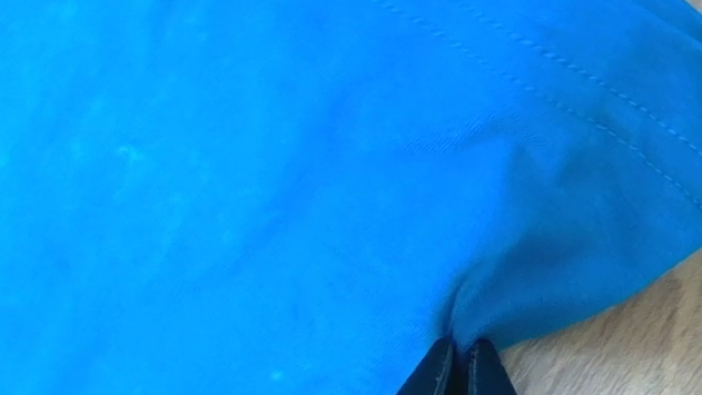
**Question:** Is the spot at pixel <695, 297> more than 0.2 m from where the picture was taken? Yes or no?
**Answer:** No.

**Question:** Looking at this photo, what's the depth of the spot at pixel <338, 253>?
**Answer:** Around 0.161 m.

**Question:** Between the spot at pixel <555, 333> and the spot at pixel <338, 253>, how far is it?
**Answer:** Around 0.050 m.

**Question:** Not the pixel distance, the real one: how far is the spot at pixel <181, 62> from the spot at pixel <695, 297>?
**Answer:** Around 0.116 m.

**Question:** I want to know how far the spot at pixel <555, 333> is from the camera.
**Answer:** Around 0.148 m.

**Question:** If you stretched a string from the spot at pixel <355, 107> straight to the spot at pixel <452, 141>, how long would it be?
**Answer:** Around 0.021 m.

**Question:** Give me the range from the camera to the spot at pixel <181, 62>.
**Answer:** Around 0.163 m.

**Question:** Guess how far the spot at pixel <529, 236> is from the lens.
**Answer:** Around 0.139 m.

